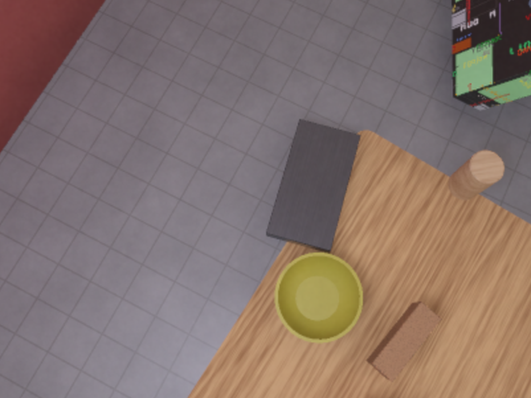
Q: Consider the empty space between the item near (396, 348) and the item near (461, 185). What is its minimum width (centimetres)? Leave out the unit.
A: 11.7
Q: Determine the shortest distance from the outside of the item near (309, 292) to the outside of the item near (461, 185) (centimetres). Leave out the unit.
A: 13.4
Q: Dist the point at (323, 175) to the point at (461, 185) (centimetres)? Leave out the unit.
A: 13.4
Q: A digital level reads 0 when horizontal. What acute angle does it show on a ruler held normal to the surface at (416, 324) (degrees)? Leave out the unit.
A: 89
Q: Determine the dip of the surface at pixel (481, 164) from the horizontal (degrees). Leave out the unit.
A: 0
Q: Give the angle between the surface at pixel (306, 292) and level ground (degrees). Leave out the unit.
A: 0
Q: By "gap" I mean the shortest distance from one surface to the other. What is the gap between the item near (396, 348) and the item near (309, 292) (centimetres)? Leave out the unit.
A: 3.1
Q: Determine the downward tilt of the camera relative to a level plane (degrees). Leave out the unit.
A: 77
